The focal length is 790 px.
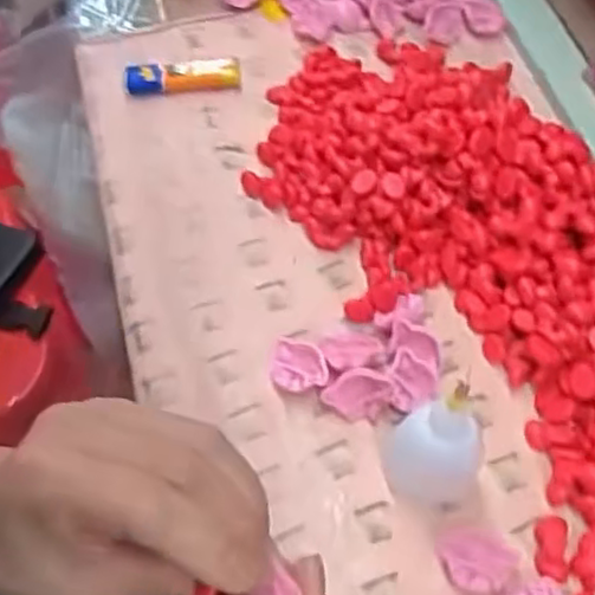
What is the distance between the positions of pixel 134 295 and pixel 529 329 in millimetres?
227

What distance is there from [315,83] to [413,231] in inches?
5.76

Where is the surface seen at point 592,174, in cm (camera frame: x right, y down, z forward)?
(17.3, -7.2, 45.6)

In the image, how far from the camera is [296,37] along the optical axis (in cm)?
58.9

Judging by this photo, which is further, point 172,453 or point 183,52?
point 183,52

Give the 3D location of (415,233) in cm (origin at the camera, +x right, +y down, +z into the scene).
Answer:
(7.0, -3.8, 46.2)

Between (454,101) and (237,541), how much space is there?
0.31 meters

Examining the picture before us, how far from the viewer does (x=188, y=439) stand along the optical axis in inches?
11.20

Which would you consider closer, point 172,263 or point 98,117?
point 172,263

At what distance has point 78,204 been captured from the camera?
80.5 centimetres

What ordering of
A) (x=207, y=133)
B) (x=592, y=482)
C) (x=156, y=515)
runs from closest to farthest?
(x=156, y=515) < (x=592, y=482) < (x=207, y=133)

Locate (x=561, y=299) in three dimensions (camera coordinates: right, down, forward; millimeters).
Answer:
(147, 1, 431)

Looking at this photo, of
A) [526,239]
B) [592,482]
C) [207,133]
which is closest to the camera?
[592,482]

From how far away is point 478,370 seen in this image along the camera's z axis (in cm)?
43.4

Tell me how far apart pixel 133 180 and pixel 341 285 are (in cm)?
15.9

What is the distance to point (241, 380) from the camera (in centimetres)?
43.6

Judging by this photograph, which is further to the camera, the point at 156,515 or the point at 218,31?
the point at 218,31

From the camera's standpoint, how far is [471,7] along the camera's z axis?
0.59m

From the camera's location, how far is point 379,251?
47.6 cm

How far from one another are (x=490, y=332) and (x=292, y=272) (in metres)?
0.12

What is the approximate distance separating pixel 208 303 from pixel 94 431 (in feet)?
0.62

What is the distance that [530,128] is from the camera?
0.47m

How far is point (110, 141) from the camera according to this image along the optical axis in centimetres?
54.5
